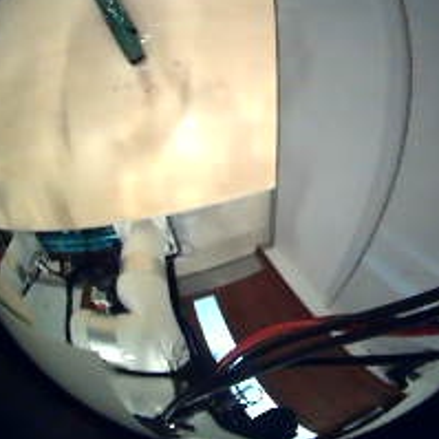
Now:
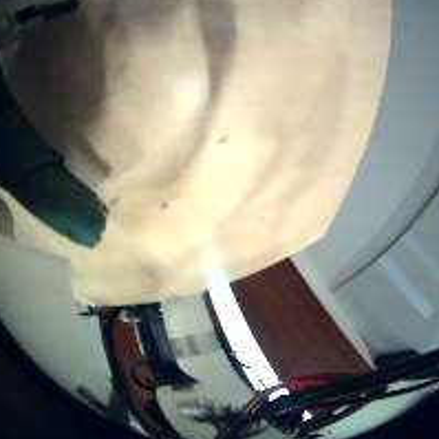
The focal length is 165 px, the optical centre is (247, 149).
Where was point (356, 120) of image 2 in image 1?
[255, 70]
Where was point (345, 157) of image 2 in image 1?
[256, 95]
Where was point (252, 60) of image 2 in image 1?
[188, 38]
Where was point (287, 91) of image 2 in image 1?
[204, 49]
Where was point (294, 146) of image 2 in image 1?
[212, 75]
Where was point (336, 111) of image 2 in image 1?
[235, 62]
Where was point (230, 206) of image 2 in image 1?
[179, 103]
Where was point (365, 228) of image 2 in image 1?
[345, 223]
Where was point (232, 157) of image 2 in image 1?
[180, 74]
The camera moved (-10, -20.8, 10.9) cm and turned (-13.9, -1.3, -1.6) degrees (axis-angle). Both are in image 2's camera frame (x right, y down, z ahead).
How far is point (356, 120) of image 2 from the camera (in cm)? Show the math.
In image 1: (255, 70)
Lens distortion: too large to triangulate
Depth ≈ 17.3 cm
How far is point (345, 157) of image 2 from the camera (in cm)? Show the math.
In image 1: (256, 95)
Lens distortion: too large to triangulate
Depth ≈ 20.1 cm
